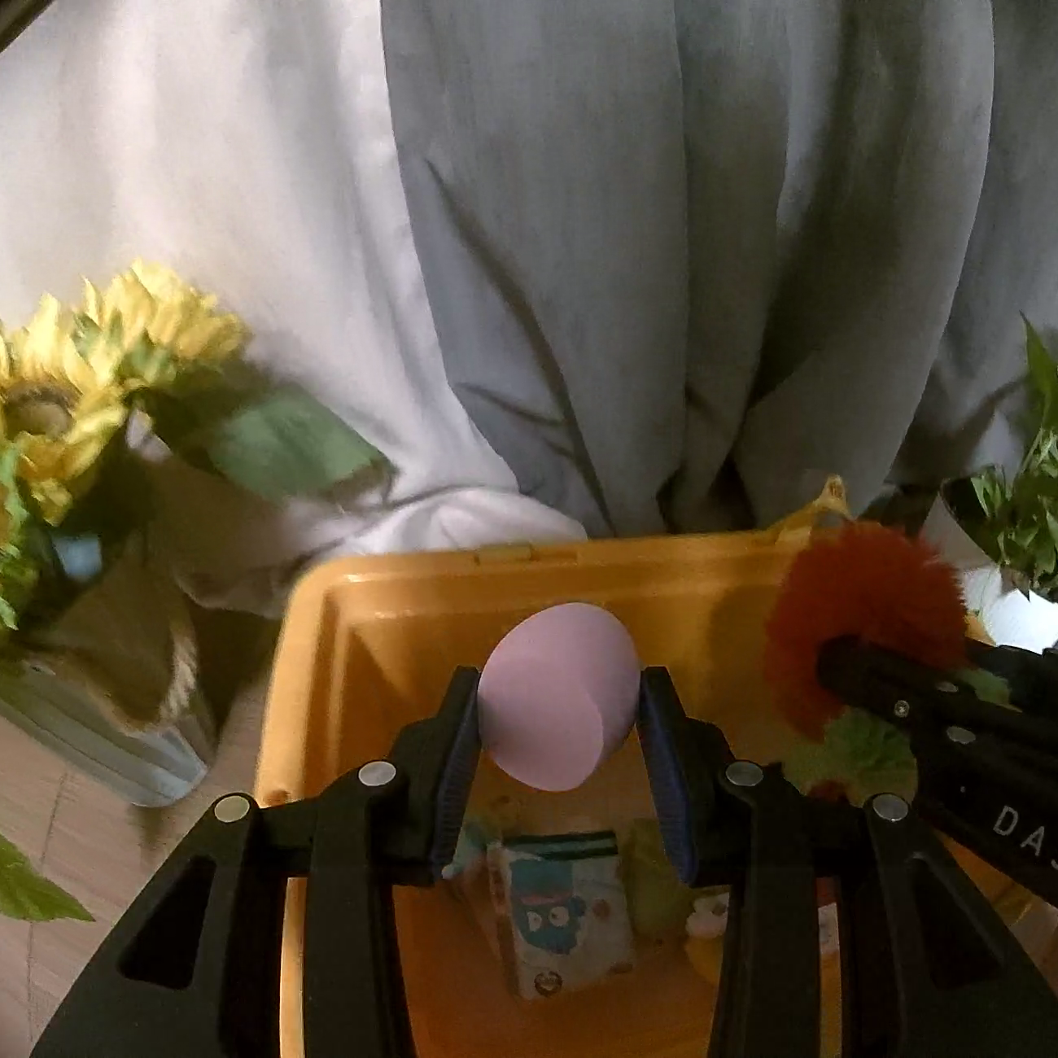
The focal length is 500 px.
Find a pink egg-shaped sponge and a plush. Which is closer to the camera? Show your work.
Pink egg-shaped sponge: pixel (557, 692), depth ~ 9.9 cm
Plush: pixel (860, 603), depth ~ 14.2 cm
Compare the depths: 9.9 < 14.2
Answer: pink egg-shaped sponge
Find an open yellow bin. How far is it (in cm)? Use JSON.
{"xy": [403, 586], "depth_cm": 17.4}
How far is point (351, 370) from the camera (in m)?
0.232
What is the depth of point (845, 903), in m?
0.055
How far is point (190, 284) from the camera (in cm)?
17.1
